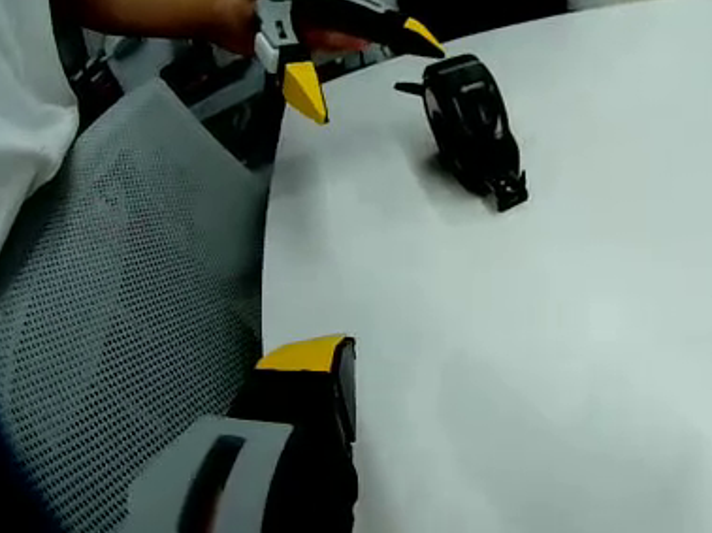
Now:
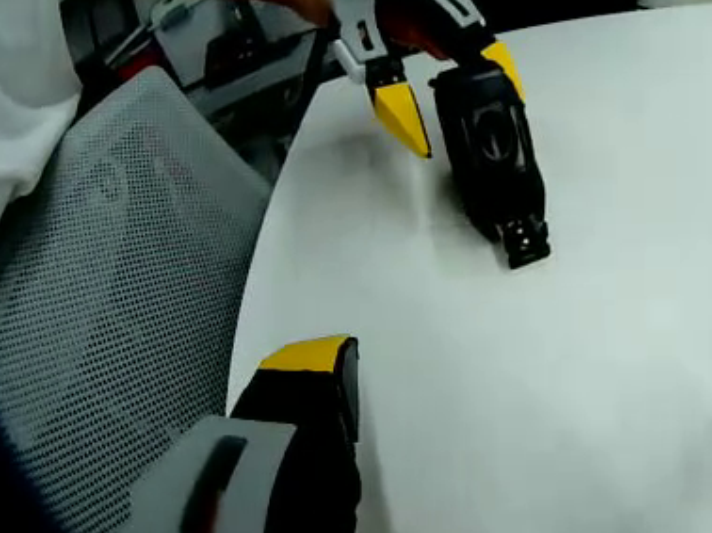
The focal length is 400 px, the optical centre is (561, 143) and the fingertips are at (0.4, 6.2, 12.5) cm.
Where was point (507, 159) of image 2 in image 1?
[490, 126]
